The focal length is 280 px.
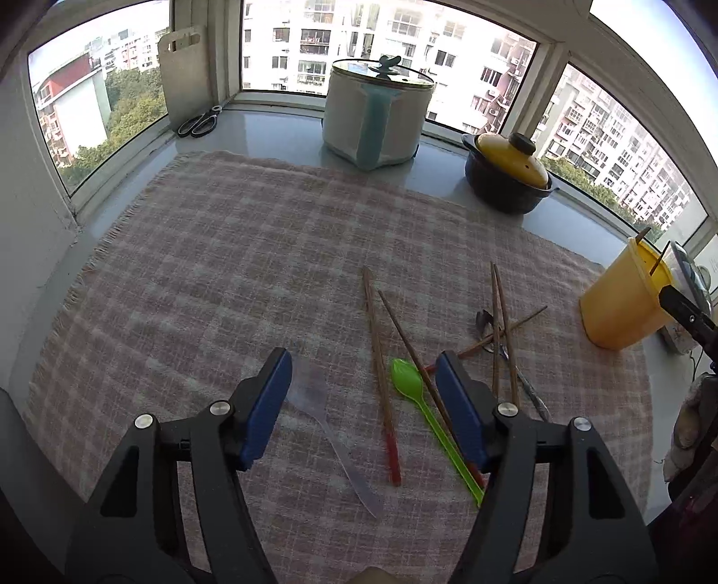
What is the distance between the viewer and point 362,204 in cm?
35.8

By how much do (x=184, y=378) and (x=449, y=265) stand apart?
0.312 m

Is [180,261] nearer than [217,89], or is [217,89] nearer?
[180,261]

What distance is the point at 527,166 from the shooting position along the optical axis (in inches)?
13.70

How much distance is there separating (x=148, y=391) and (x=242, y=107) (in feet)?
2.010

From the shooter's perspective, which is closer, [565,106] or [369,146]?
[369,146]

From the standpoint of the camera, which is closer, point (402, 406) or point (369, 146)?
point (402, 406)

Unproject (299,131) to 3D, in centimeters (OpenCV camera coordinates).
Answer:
(-11.5, -28.7, 46.0)

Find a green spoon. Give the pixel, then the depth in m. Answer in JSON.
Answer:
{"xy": [430, 422], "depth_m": 0.217}

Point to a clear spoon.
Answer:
(324, 418)

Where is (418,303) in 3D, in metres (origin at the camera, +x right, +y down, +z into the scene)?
(0.060, 0.021, 0.285)

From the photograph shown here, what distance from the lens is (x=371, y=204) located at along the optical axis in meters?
0.360

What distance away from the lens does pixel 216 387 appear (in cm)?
20.5

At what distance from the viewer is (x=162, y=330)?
0.720 feet

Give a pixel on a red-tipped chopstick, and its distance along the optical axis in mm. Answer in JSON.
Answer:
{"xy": [382, 381], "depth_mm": 230}

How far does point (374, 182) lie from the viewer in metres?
0.389

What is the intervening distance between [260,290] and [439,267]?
7.94 inches

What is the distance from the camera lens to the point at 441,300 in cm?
29.3

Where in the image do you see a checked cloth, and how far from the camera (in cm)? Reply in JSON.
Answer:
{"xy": [225, 251], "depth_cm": 28.4}

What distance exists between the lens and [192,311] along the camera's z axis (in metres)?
0.238

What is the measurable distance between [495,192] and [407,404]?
348 millimetres
